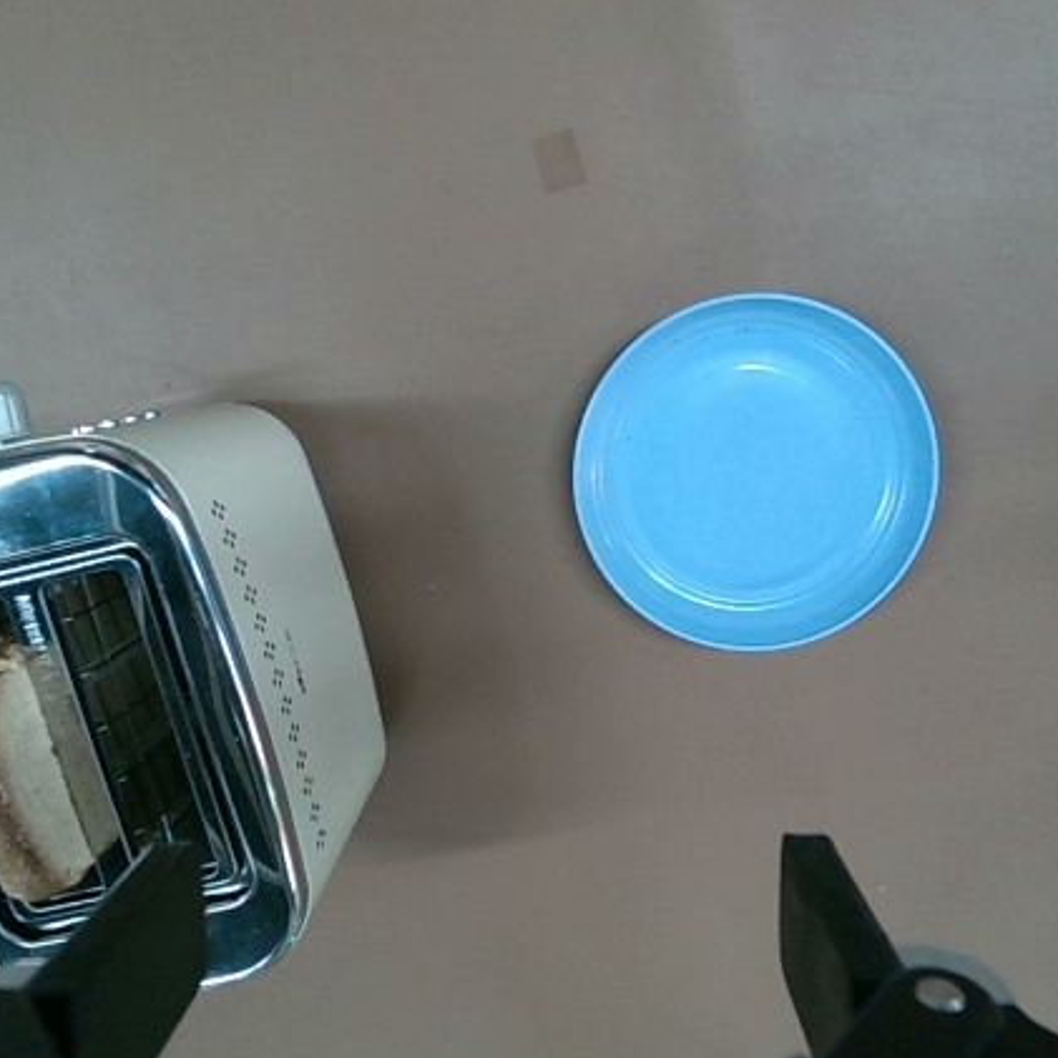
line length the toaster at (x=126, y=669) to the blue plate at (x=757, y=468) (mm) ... 338
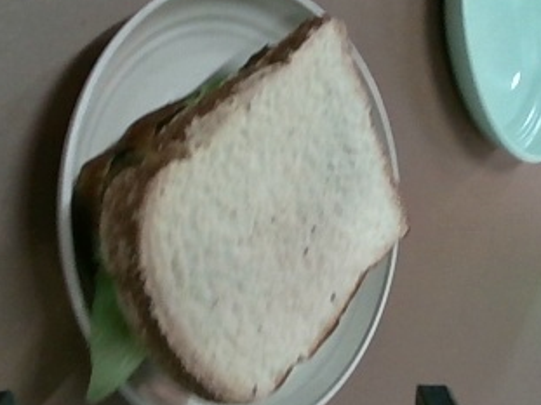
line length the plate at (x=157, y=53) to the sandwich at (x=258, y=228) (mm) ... 94
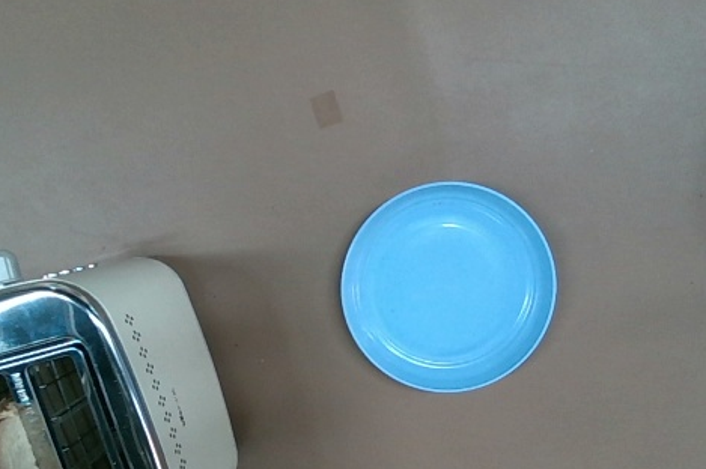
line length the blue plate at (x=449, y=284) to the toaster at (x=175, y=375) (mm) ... 262
